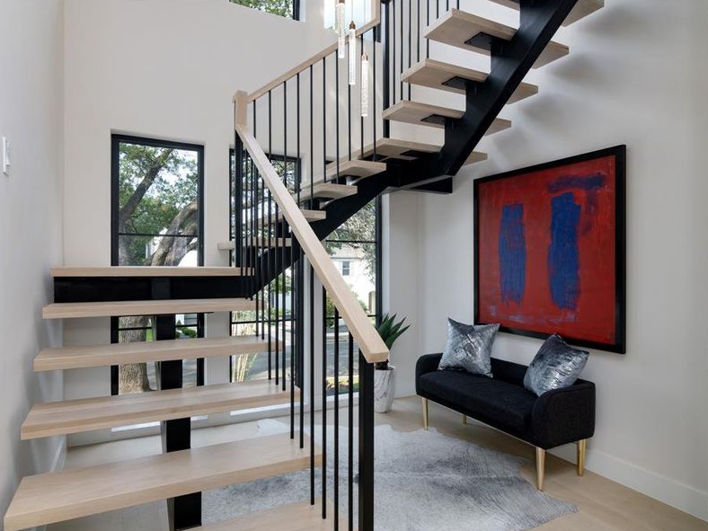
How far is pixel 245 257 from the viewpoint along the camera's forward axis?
8.78ft

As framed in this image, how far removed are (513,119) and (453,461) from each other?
8.59 ft

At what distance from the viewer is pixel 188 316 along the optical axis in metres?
3.69

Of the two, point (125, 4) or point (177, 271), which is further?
point (125, 4)

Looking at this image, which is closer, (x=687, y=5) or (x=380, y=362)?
(x=380, y=362)

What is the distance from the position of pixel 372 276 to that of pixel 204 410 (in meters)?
2.98

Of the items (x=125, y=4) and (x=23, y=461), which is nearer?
(x=23, y=461)

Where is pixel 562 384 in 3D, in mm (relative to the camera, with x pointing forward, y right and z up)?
(2808, 1287, -738)

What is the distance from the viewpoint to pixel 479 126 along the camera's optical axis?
284cm

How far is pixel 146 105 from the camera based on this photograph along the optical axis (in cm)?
344

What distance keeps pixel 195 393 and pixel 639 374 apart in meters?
2.56

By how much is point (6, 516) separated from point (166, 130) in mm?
2903

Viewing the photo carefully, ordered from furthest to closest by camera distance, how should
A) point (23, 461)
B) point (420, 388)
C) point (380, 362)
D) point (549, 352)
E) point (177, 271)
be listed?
point (420, 388) → point (549, 352) → point (177, 271) → point (23, 461) → point (380, 362)

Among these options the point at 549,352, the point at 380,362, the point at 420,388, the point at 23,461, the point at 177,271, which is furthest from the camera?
the point at 420,388

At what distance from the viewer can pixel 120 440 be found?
334cm

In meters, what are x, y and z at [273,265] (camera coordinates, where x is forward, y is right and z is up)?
(2.93, -0.53, 0.00)

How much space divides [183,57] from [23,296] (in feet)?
8.34

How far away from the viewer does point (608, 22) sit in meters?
2.96

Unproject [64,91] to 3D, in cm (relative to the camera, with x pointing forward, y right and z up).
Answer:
(316, -209, 126)

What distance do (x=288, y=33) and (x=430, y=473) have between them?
383 cm

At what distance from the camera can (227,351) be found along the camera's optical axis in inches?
80.8

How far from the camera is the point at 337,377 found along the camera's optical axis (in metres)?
1.54

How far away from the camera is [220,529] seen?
152cm
